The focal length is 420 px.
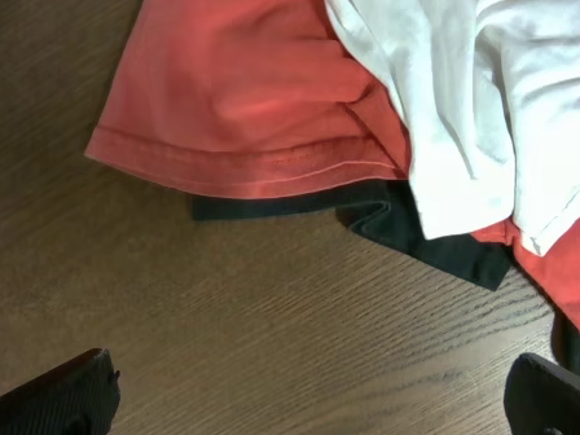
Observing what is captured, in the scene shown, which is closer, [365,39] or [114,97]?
[365,39]

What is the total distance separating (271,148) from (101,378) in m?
0.132

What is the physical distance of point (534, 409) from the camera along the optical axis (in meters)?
0.082

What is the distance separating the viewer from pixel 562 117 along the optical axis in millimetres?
168

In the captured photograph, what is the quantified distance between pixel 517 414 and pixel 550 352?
144 mm

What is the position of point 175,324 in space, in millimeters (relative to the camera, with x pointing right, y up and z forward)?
(-57, -53, 212)

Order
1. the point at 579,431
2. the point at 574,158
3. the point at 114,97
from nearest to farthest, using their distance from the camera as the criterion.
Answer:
1. the point at 579,431
2. the point at 574,158
3. the point at 114,97

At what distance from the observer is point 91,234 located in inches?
8.35

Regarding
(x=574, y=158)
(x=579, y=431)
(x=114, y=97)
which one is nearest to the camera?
(x=579, y=431)

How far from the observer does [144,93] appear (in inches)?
7.96

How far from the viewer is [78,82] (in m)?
0.209

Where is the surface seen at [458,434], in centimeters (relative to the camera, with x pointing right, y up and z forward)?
(8.6, -11.1, 20.8)

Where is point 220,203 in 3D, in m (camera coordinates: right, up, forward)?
(-0.033, 0.007, 0.204)

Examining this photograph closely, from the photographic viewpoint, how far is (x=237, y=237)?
208mm

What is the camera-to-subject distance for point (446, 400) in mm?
207

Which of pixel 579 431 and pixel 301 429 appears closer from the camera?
pixel 579 431

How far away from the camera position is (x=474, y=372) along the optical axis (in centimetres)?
20.6

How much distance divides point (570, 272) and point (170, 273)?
0.631 feet

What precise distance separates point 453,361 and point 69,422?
0.592ft

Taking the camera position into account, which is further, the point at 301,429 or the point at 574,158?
the point at 301,429

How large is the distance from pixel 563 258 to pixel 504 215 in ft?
0.128

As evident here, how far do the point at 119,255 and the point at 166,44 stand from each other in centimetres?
10.4

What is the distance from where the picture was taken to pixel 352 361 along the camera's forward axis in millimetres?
209
